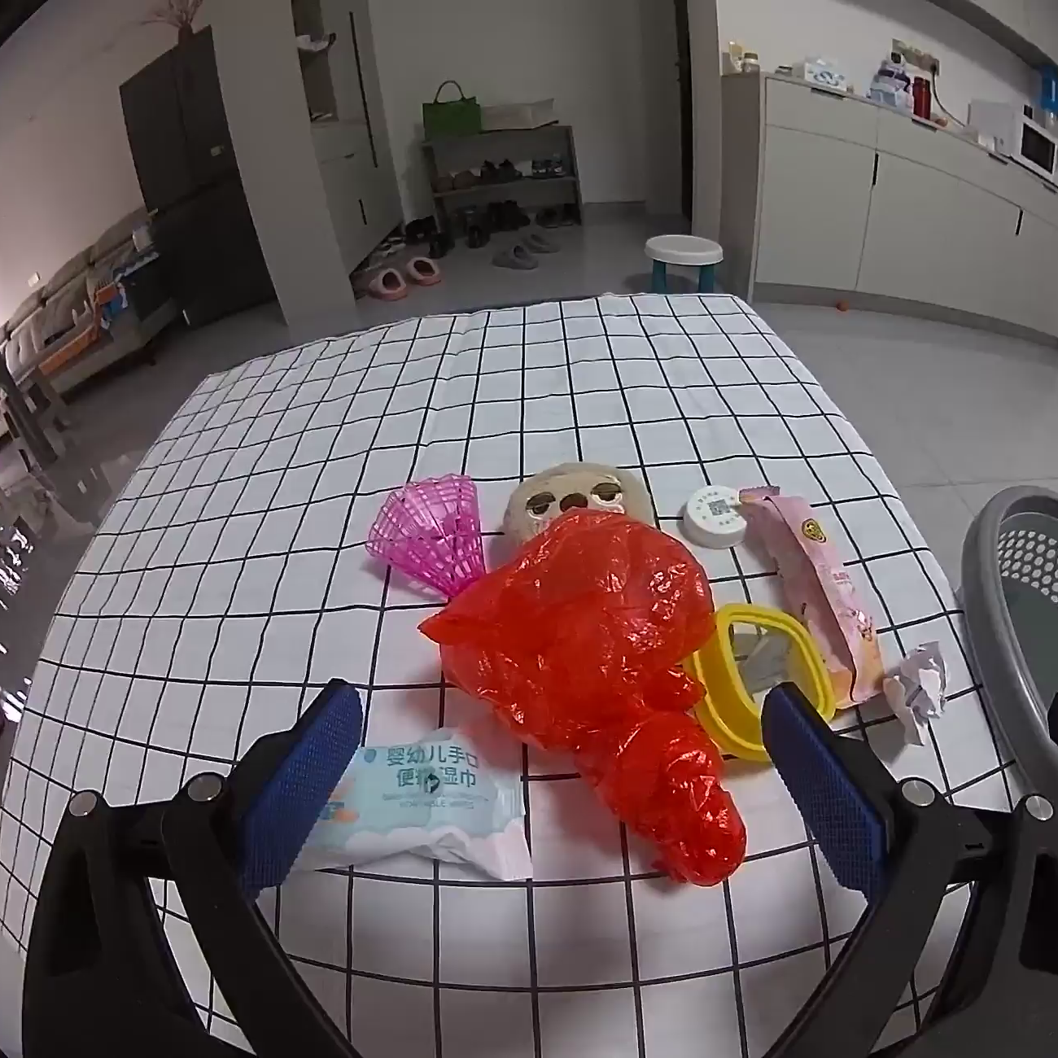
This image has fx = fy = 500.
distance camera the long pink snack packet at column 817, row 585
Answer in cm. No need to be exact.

22 cm

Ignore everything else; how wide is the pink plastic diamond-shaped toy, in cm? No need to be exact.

6 cm

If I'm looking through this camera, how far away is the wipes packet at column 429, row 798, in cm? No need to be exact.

16 cm

